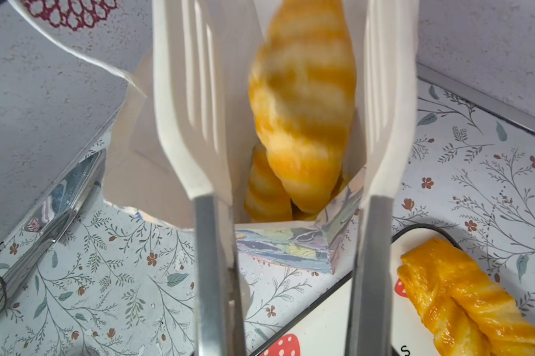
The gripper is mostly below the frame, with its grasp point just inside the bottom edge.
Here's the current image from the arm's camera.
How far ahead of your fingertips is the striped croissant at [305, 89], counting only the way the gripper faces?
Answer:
11.4 cm
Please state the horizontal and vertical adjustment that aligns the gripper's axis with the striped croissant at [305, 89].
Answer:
Right 0.5 cm and up 6.4 cm
